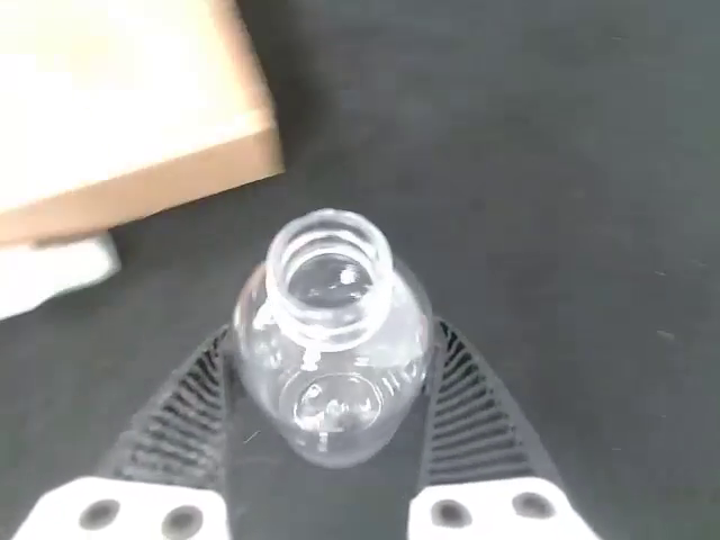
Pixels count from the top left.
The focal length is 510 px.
<question>Tell me which of point (581, 384) and point (214, 407) is more distant from the lens.</question>
<answer>Point (581, 384).</answer>
<question>What's the 3D distance point (82, 59) to point (425, 165) (centimetres)?</question>
<answer>14.3cm.</answer>
<question>Check: point (133, 291) nearer than 10cm to camera? Write 1 for yes and 0 for no.</question>
<answer>0</answer>
<question>What depth does the camera see point (82, 59) at (centimetres)?</question>
<answer>20.0cm.</answer>
